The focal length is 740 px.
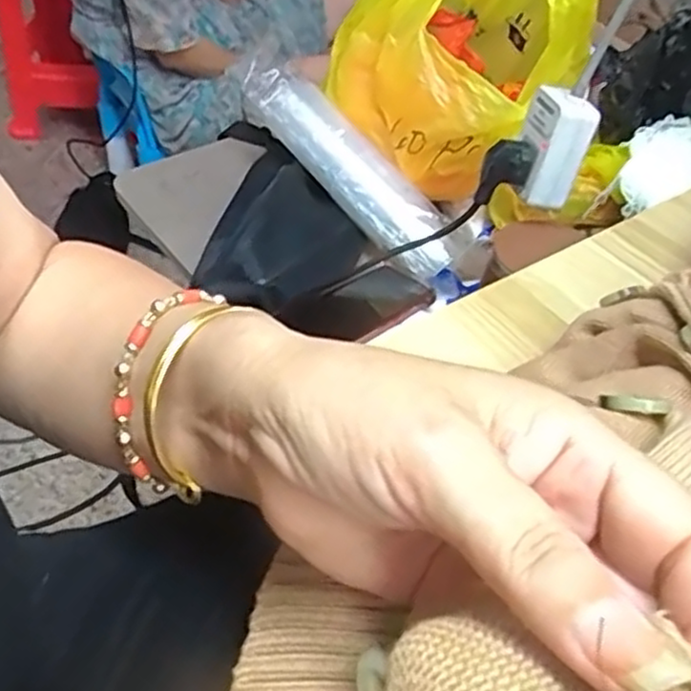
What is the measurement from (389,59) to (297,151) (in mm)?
138

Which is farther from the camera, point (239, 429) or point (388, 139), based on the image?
point (388, 139)

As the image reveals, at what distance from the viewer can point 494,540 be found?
0.492 ft

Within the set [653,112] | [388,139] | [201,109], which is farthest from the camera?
[201,109]

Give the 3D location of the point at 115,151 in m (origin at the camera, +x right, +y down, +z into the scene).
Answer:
(-0.500, -0.424, 1.597)

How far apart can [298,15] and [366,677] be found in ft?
5.208

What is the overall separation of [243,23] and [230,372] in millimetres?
1533

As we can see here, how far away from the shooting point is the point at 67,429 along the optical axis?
303 millimetres

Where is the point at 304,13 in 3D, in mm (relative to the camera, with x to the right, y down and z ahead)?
(-88, -716, 1555)

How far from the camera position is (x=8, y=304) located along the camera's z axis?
305mm

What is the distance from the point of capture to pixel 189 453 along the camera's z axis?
0.785 feet

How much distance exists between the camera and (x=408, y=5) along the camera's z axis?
0.719 meters

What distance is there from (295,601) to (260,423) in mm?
68

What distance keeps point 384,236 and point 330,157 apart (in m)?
0.104

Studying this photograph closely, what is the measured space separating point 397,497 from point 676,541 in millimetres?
61

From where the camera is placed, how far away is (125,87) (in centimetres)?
144.4

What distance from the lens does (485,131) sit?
2.236 ft

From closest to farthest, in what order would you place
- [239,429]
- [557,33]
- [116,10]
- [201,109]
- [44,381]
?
[239,429] < [44,381] < [557,33] < [116,10] < [201,109]

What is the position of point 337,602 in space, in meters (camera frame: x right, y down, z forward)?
(-0.002, 0.075, 0.220)

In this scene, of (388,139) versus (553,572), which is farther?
(388,139)

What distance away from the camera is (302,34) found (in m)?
1.550

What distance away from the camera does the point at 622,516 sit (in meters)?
0.166

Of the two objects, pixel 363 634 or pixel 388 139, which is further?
pixel 388 139
